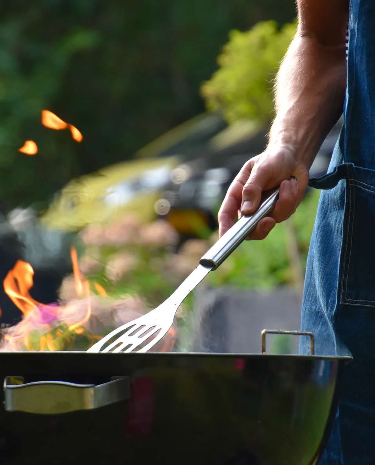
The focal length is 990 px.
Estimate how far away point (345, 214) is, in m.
1.41
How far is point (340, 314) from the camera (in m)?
1.41
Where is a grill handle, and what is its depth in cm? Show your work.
Position in the image: (61, 395)
Endpoints: (4, 397), (129, 393)
Size in the image = √((129 - 4)² + (397 - 393)²) = 125 px
Real size ≈ 14.2 cm
Distance = focal length × real size / size in the image = 990 × 14.2 / 125 = 112.5 cm
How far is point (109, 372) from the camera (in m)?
1.14
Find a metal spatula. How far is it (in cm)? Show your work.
Position in the image: (169, 307)
Endpoints: (88, 350), (278, 194)
Size in the image = √((278 - 88)² + (350 - 194)²) = 246 px
Real size ≈ 32.4 cm
Distance = focal length × real size / size in the image = 990 × 32.4 / 246 = 130.4 cm
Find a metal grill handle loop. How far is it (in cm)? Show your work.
Position in the image: (288, 333)
Endpoints: (261, 336), (314, 339)
Size in the image = √((314 - 261)² + (339 - 336)²) = 53 px
Real size ≈ 6.8 cm
Distance = focal length × real size / size in the image = 990 × 6.8 / 53 = 127.0 cm
